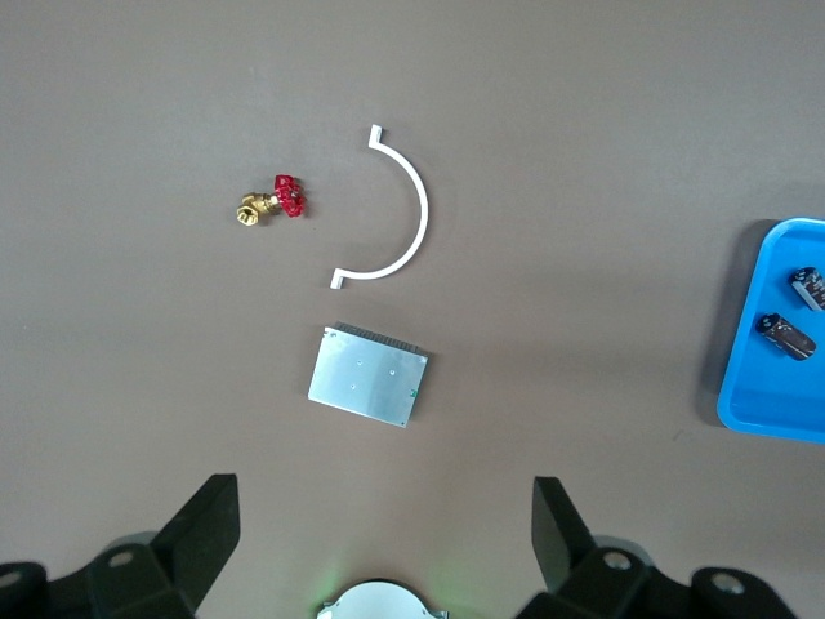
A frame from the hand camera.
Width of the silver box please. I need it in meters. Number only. 0.129
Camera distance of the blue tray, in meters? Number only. 0.629
